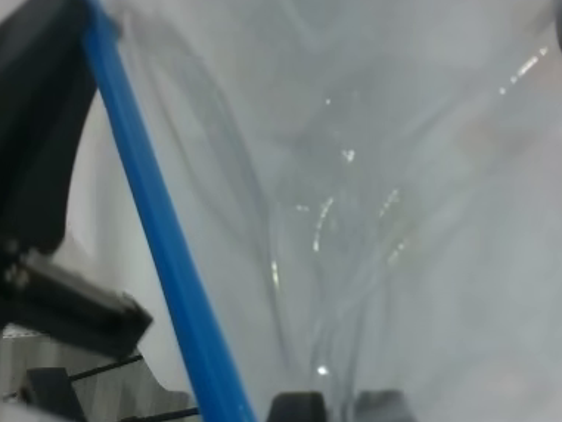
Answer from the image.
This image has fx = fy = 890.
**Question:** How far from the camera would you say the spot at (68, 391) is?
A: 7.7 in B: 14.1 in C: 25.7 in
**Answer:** C

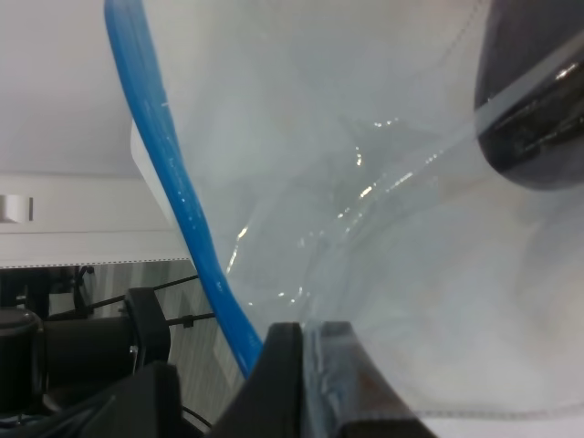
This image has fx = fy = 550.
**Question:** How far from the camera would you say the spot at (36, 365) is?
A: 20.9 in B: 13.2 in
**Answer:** A

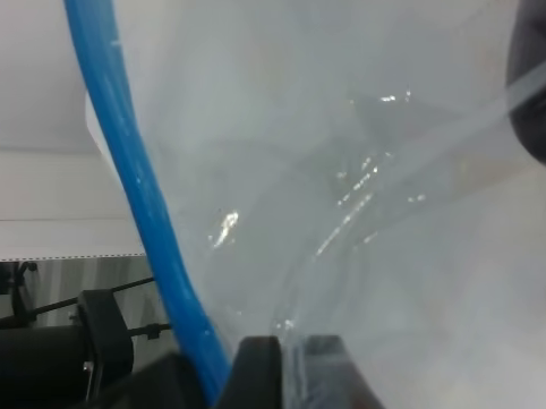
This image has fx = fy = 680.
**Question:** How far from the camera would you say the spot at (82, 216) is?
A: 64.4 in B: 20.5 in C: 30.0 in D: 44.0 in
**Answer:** A

